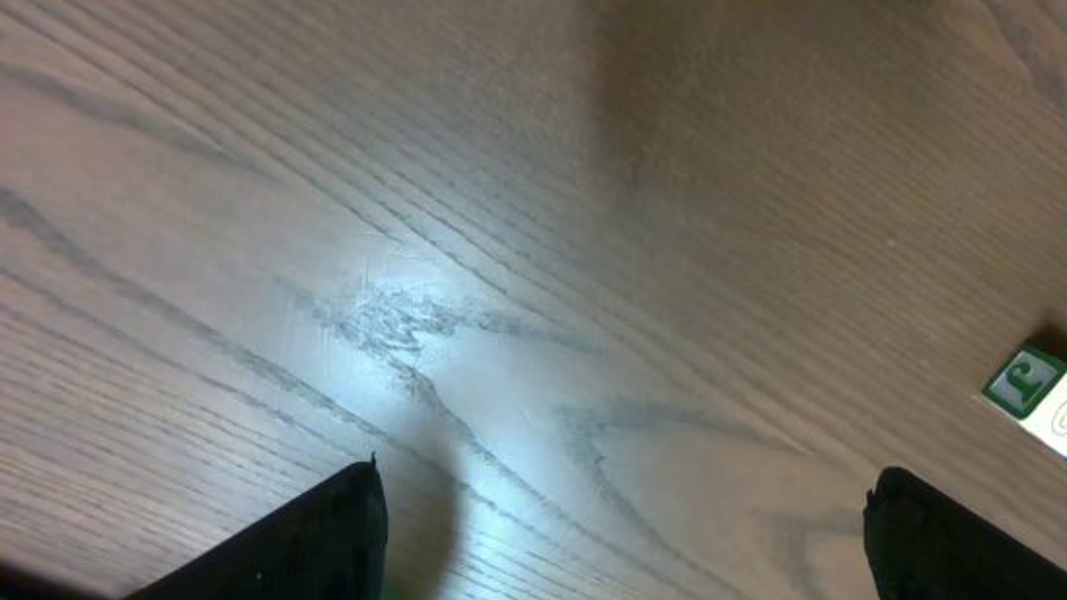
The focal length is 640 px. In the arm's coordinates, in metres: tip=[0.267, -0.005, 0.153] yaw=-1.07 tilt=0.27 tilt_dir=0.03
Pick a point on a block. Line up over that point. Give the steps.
Block: at (1040, 392)
Going straight down, the gripper lands at: (575, 273)
Offset right in the image ≈ 0.191 m
Offset up in the image ≈ -0.047 m
Image right, in the arm's axes = (cos(yaw), sin(yaw)) = (cos(-1.07), sin(-1.07)) = (0.480, -0.877)
Image up, in the arm's axes = (-sin(yaw), cos(yaw)) = (0.877, 0.480)
Move = offset right × image right + offset up × image up = 0.191 × (0.480, -0.877) + (-0.047) × (0.877, 0.480) = (0.050, -0.190) m
Goal = tip + move = (0.267, -0.005) + (0.050, -0.190) = (0.317, -0.195) m
Length of the move = √(0.050² + (-0.190)²) = 0.196 m
Lined up already (within 0.02 m)? 0.196 ≥ 0.02, so no
